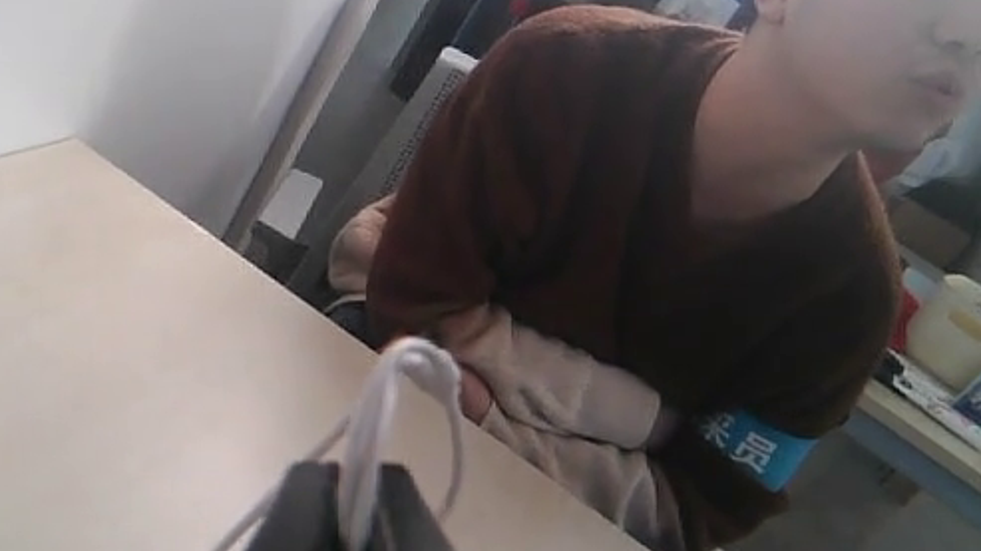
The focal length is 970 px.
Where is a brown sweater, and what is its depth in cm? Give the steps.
Location: (649, 219)
Edge pixels: (424, 146), (896, 277)
Size in pixels = sqrt((896 - 424)^2 + (277 - 146)^2) = 490 px
Real size ≈ 38.6 cm
Distance = focal length * real size / size in pixels = 970 * 38.6 / 490 = 76.4 cm
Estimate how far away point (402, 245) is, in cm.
88.9
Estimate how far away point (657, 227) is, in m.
0.771
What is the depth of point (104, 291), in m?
0.744
